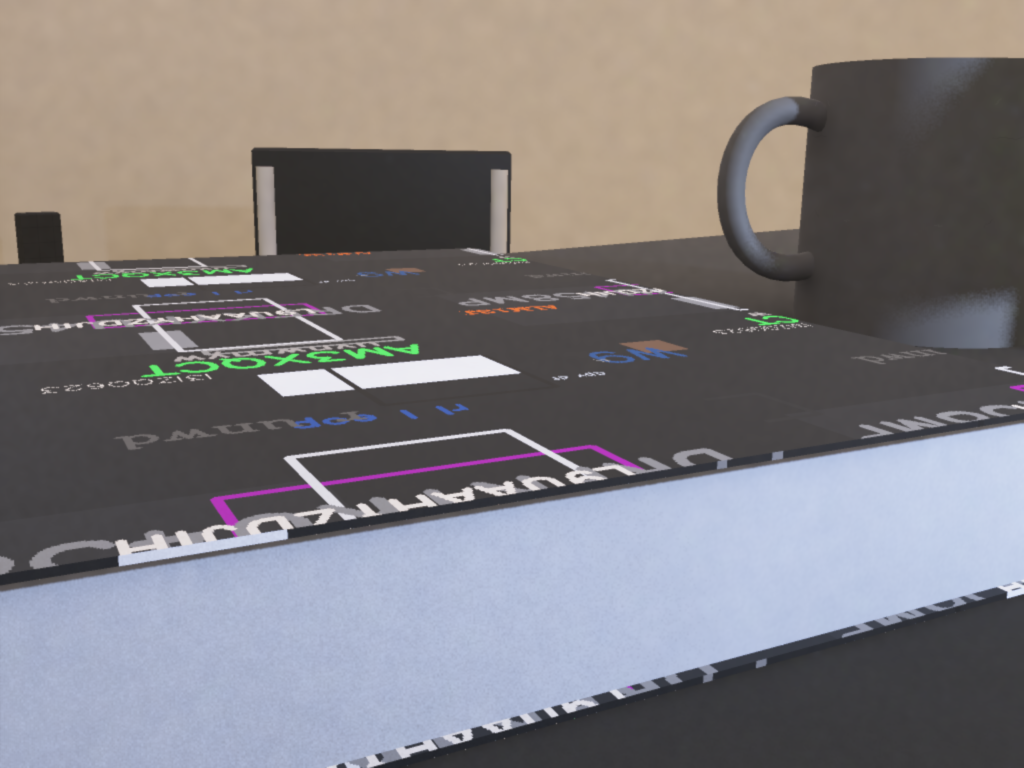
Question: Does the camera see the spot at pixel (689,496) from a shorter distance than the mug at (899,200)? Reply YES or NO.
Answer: YES

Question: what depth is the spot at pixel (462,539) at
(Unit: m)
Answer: 0.110 m

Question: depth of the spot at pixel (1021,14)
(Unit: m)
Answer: 3.128 m

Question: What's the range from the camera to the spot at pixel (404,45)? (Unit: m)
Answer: 2.898 m

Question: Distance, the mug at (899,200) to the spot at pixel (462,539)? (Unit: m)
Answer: 0.283 m

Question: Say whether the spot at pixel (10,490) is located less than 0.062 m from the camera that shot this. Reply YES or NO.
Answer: NO

